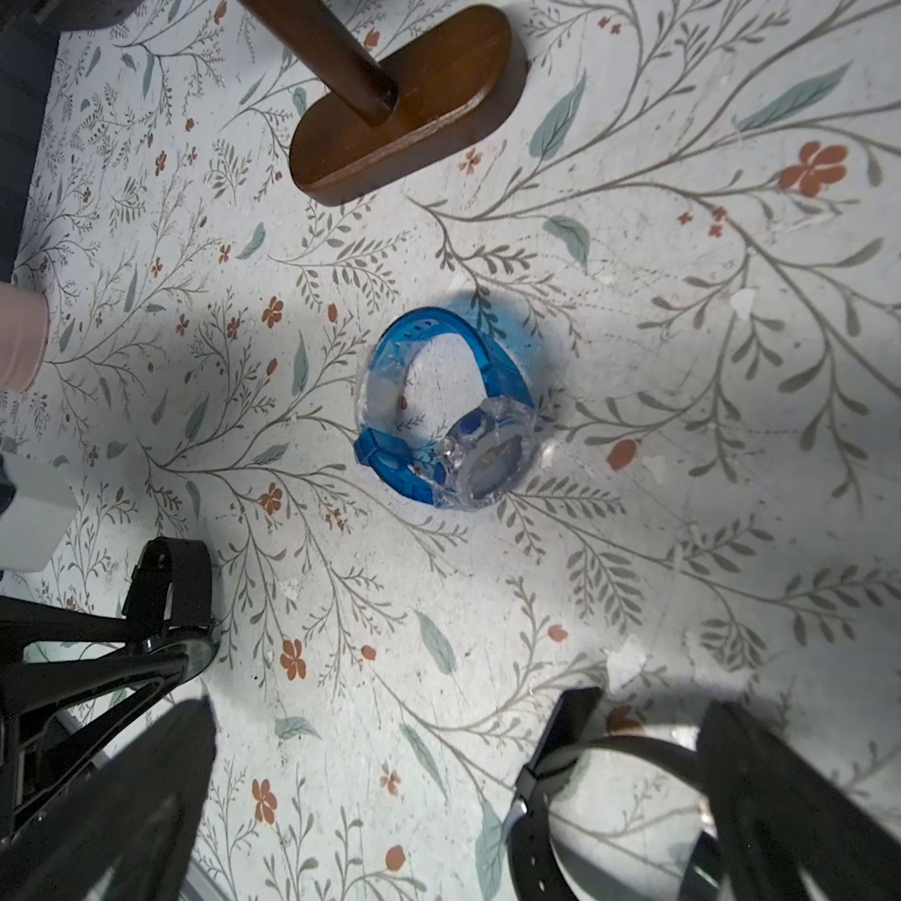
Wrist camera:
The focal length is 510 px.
find the forward offset of the dark brown wooden T-shaped stand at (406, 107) from the fingertips along the gripper's pointing direction
Answer: ~19cm
How much do I need to move up or down, in my own frame, to center the gripper on the dark brown wooden T-shaped stand?
Answer: up 11cm
is the dark brown wooden T-shaped stand more right than the gripper fingers
True or false?
Answer: false
